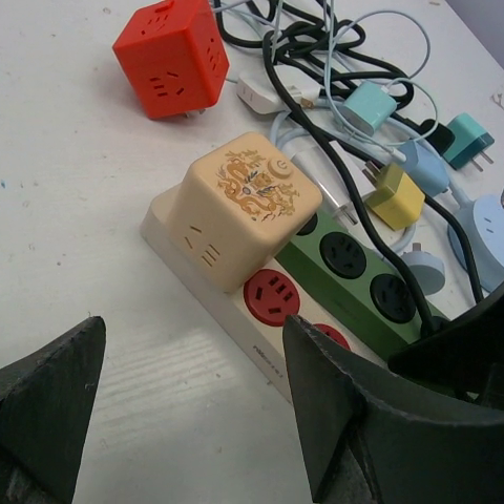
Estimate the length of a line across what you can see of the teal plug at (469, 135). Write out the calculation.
Physical size ≈ 4.6 cm
Endpoints: (468, 161), (470, 116)
Size in the image = √((470 − 468)² + (161 − 116)²) = 45 px
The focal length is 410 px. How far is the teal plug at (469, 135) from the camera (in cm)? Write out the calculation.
Distance from the camera = focal length × physical size / size in the image = 410 × 4.6 / 45 = 41.9 cm
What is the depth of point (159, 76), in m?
0.286
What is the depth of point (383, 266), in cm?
29.3
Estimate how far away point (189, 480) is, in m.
0.207
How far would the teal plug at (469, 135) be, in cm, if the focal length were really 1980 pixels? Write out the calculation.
Distance from the camera = focal length × physical size / size in the image = 1980 × 4.6 / 45 = 202.4 cm
